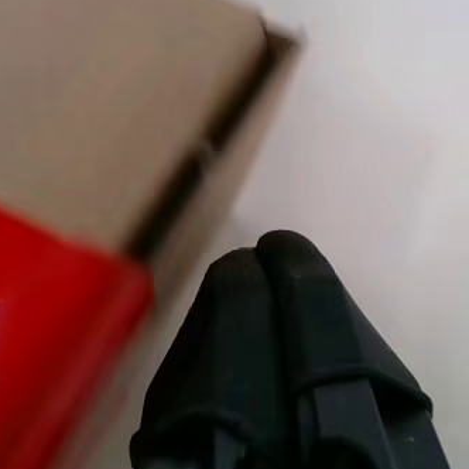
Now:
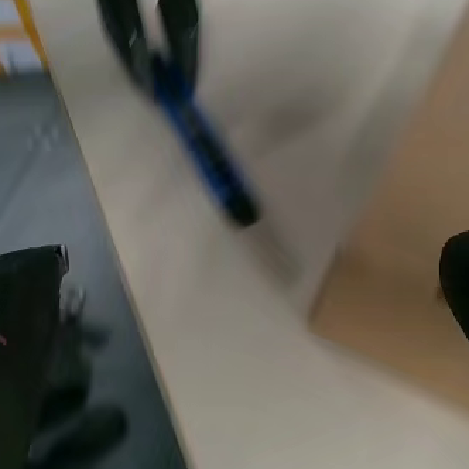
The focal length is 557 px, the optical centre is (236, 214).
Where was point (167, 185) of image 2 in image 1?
out of view
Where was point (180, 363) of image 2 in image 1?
out of view
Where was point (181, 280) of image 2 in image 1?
out of view
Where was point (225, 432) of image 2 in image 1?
out of view
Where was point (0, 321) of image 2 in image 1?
on the gripper
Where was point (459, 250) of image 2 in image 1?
on the gripper
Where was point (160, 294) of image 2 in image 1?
out of view
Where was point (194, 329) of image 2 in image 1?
out of view
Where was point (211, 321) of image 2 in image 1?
out of view
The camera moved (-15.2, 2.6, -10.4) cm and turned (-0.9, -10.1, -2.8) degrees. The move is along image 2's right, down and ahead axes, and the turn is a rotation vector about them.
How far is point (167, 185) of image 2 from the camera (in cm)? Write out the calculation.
In image 1: out of view, so can't triangulate
Estimated depth ≈ 24.5 cm
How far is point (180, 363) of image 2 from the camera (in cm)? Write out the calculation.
In image 1: out of view, so can't triangulate
Estimated depth ≈ 20.2 cm
